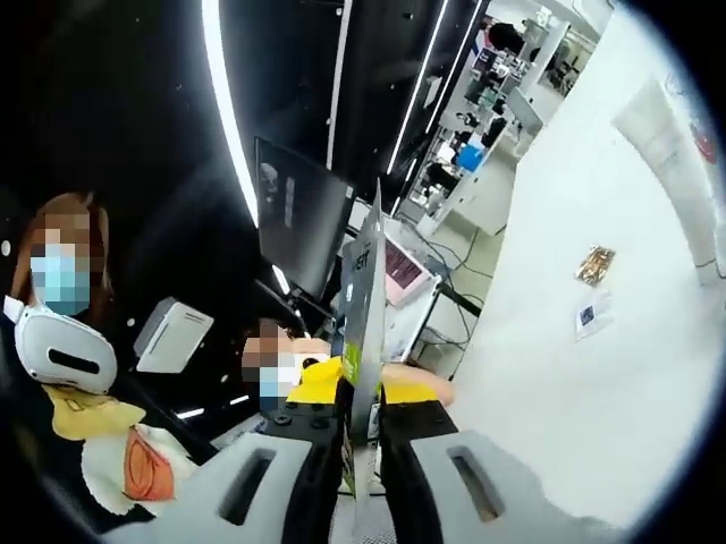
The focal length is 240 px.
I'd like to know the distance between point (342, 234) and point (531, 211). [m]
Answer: 0.57m.
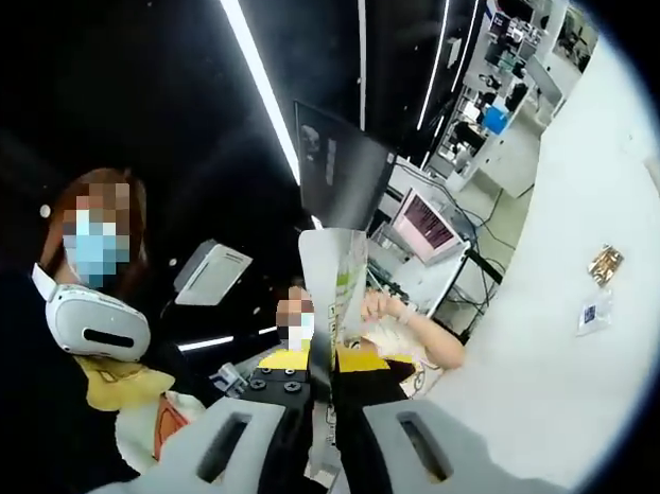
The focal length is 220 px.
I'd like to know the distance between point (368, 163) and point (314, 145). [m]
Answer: 0.22m.
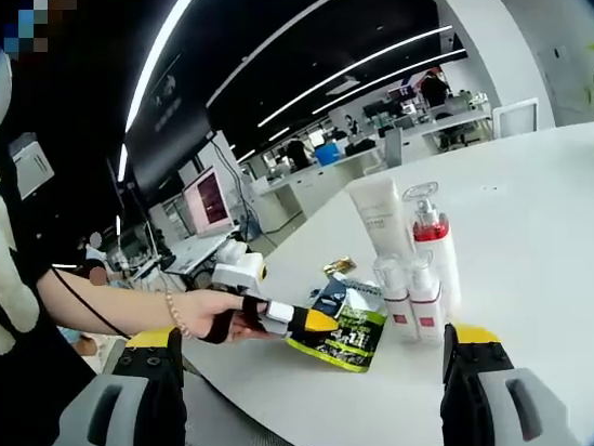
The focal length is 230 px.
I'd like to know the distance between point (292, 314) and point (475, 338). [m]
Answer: 0.24m.
